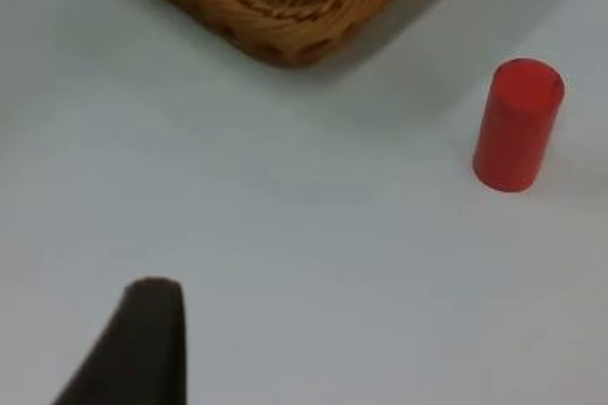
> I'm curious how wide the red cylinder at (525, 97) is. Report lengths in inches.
1.0
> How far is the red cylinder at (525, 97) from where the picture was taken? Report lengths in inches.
16.2
